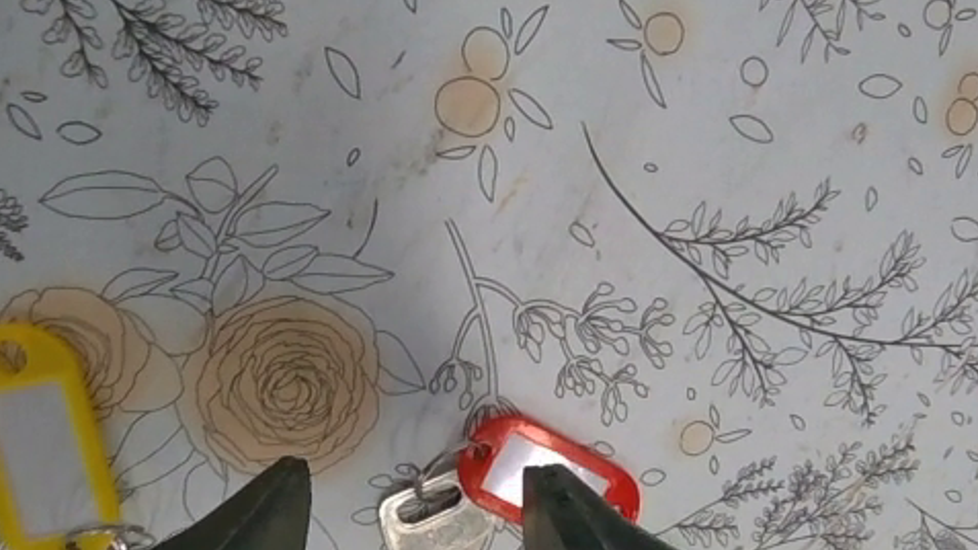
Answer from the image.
which way from the gripper is the yellow tag near (19,380) in the image, left or right? Answer in JSON. Answer: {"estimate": "left"}
Please state how far the yellow tag near (19,380) has to travel left/right, up/down and forward/back, in directions relative to the camera, to get to the red tag near (511,442). Measure in metres. No need to be exact. Use signs: + is right and down and forward. Answer in JSON. Answer: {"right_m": 0.09, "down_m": 0.01, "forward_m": 0.03}
